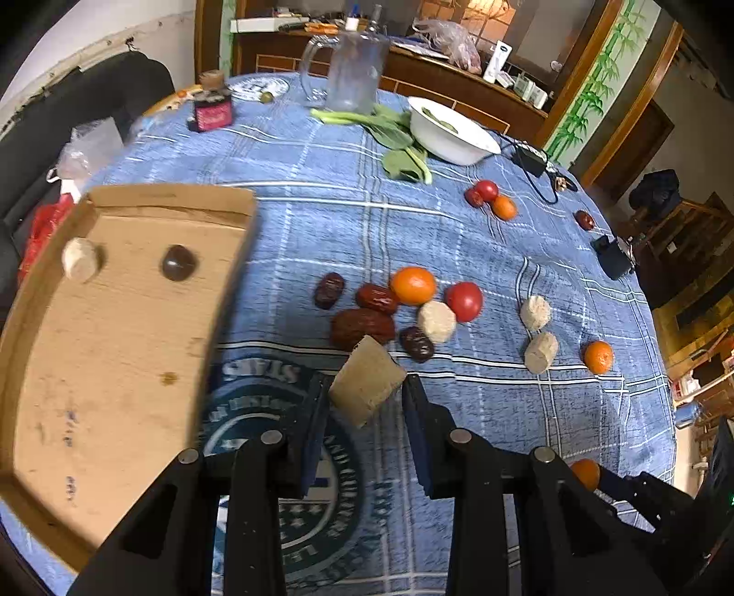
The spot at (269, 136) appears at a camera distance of 29 cm.
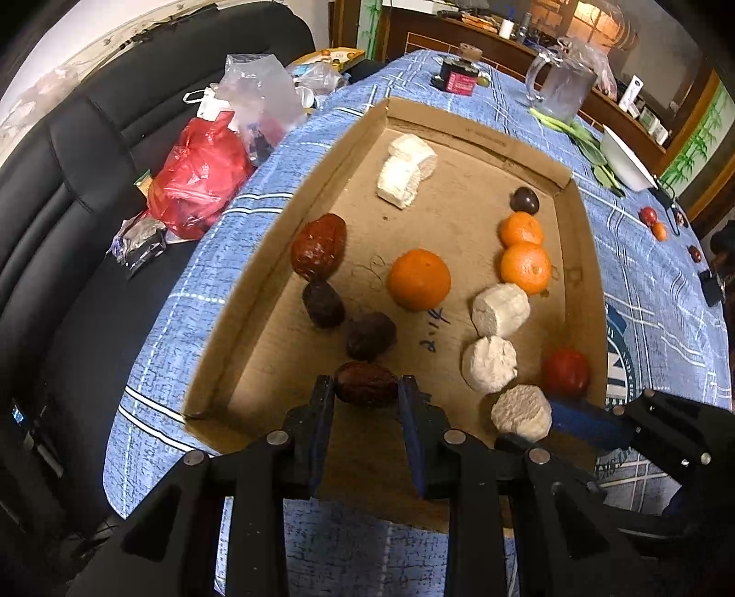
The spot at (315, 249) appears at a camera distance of 14 cm.
